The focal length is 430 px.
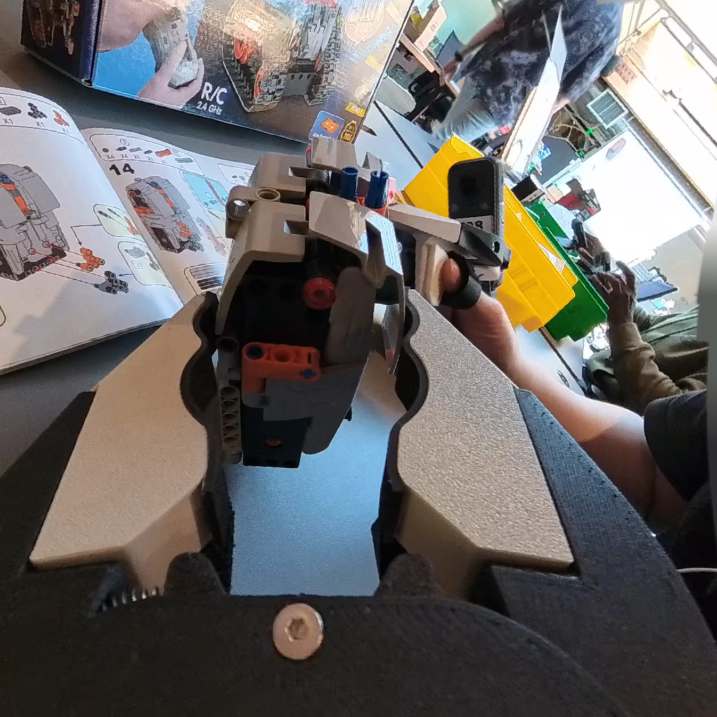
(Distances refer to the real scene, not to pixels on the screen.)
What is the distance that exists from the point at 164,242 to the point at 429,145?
1.064m

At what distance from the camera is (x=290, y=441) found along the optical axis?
151 millimetres

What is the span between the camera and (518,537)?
69 millimetres

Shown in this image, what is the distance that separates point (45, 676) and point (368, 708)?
1.38 inches

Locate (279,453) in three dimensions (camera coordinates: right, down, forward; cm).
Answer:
(-3.0, 3.3, 15.5)

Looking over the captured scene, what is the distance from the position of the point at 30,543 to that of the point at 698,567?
41.2cm

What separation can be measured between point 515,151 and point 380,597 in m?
1.567

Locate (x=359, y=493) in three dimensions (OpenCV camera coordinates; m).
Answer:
(-0.002, 0.072, 0.239)

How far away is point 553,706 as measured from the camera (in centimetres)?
4.9

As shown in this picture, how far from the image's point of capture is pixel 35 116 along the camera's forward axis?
16.8 centimetres

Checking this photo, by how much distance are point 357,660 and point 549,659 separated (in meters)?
0.021

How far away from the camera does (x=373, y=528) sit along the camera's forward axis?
0.761 ft

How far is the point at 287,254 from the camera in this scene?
0.328 ft

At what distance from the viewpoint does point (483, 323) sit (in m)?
0.325

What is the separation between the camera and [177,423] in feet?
0.266

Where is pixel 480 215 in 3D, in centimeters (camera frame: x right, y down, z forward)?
(10.1, -12.5, 37.6)

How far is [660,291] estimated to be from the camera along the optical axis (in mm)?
2436

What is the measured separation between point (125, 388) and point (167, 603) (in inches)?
1.98
